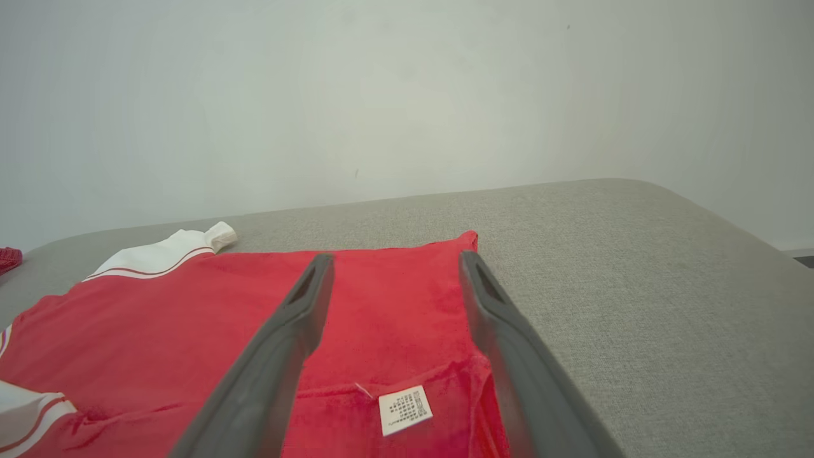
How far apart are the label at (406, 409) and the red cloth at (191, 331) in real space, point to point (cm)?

~18.7 cm

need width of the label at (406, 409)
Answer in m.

~0.027 m

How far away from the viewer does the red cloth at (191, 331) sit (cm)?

~23.9 cm

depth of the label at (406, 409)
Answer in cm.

~16.6 cm

